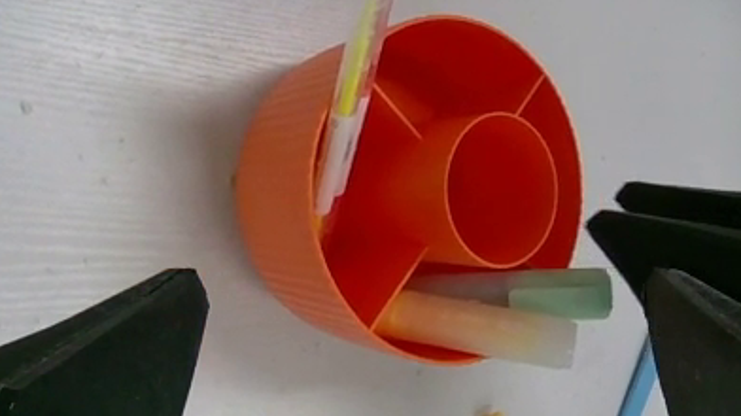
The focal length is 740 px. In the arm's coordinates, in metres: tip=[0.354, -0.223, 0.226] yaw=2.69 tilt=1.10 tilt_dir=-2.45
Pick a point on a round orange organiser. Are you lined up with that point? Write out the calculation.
Round orange organiser: at (467, 173)
Where the gripper would land if lowered straight down: (123, 263)
Gap right in the image: about 0.127 m
Gap up in the image: about 0.040 m
Image right, in the arm's axes = (cos(yaw), sin(yaw)) = (cos(2.69), sin(2.69)) = (-0.900, 0.436)
Image up, in the arm's axes = (-sin(yaw), cos(yaw)) = (-0.436, -0.900)
Move = gap right * image right + gap up * image up = 0.127 * (-0.900, 0.436) + 0.040 * (-0.436, -0.900) = (-0.132, 0.019) m
Goal = tip + move = (0.354, -0.223) + (-0.132, 0.019) = (0.222, -0.204) m
Distance to move = sqrt((-0.132)^2 + 0.019^2) = 0.133 m
Lined up (within 0.02 m)? 0.133 >= 0.02, so no
